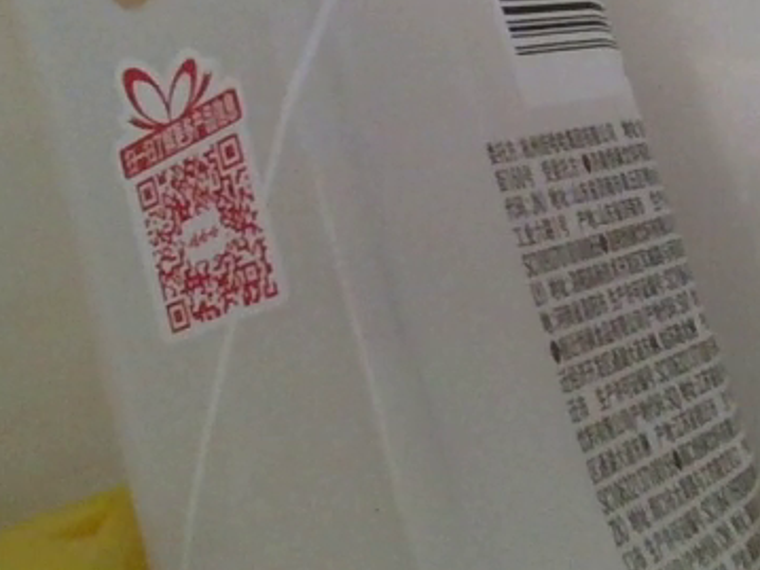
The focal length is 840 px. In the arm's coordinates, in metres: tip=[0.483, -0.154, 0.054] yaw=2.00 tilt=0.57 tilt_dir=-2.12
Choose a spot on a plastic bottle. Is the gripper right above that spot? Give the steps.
Plastic bottle: at (426, 240)
Going straight down, the gripper lands at: (503, 529)
Offset right in the image ≈ 0.003 m
Offset up in the image ≈ 0.033 m
Image right, in the arm's axes = (cos(yaw), sin(yaw)) = (cos(2.00), sin(2.00)) = (-0.416, 0.909)
Image up, in the arm's axes = (-sin(yaw), cos(yaw)) = (-0.909, -0.416)
Move = offset right × image right + offset up × image up = 0.003 × (-0.416, 0.909) + 0.033 × (-0.909, -0.416) = (-0.031, -0.011) m
Target = tip + move = (0.483, -0.154) + (-0.031, -0.011) = (0.452, -0.165) m
Distance to move = √((-0.031)² + (-0.011)²) = 0.033 m
Lined up (within 0.02 m)? 0.033 ≥ 0.02, so no
